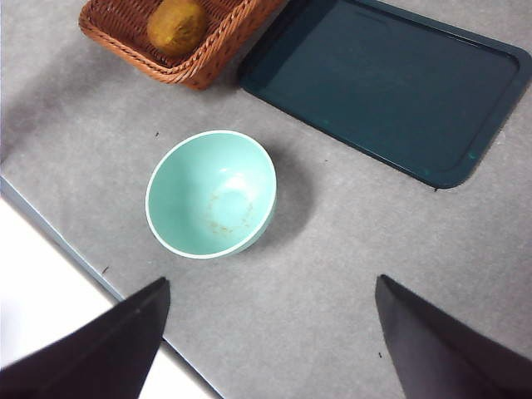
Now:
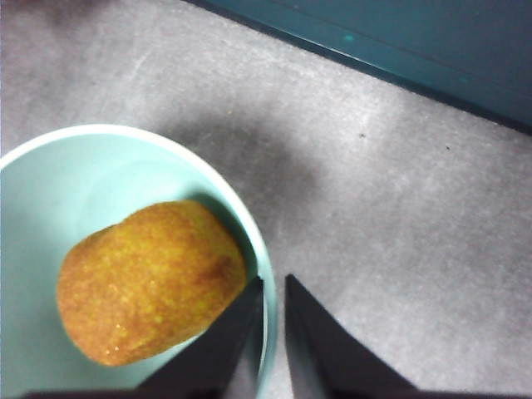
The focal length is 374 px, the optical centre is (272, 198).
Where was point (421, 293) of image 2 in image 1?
[339, 226]
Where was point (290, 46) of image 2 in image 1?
[303, 123]
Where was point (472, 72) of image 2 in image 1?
[373, 141]
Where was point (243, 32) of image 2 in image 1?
[285, 115]
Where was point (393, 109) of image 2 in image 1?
[340, 152]
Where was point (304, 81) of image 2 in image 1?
[306, 136]
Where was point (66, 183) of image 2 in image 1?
[205, 154]
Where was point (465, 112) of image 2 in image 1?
[369, 156]
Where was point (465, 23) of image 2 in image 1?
[373, 123]
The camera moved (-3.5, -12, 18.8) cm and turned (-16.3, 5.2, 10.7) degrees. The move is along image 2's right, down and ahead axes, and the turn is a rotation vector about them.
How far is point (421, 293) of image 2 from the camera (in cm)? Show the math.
Same point in image 1: (339, 226)
Lens distortion: small
Corrected for the turn = (339, 226) rotated by (16.3, -5.2, -10.7) degrees = (300, 109)
Shift in y = 109 − 293 = -184 px
Pixels from centre = 109 − 198 = -89 px
Depth = (focal length × move down − pixels from centre × move ahead) / shift = (374 × (-12) − (-89) × 18.8) / (-184) = (-4488 − (-1673.2)) / (-184) = -2814.8 / (-184) = 15.3 cm
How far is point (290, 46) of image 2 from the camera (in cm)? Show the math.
Same point in image 1: (303, 123)
Lens distortion: small
Corrected for the turn = (303, 123) rotated by (16.3, -5.2, -10.7) degrees = (244, 1)
Shift in x = 244 − 290 = -46 px
Pixels from centre = 244 − 272 = -28 px
Depth = (focal length × move right − pixels from centre × move ahead) / shift = (374 × (-3.5) − (-28) × 18.8) / (-46) = (-1309 − (-526.4)) / (-46) = -782.6 / (-46) = 17.0 cm
